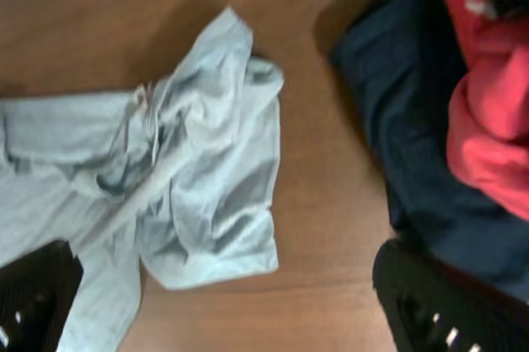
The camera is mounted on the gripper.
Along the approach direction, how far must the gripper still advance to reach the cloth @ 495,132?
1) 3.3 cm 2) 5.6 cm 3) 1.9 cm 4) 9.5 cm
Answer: 4
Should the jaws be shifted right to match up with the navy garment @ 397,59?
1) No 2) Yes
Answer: 2
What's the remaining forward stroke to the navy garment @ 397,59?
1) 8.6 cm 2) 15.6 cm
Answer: 2
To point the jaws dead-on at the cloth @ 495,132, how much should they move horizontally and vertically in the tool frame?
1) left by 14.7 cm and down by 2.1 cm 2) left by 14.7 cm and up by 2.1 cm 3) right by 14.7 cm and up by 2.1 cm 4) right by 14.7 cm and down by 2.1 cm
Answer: 3
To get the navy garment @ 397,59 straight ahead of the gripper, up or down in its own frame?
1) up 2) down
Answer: 1
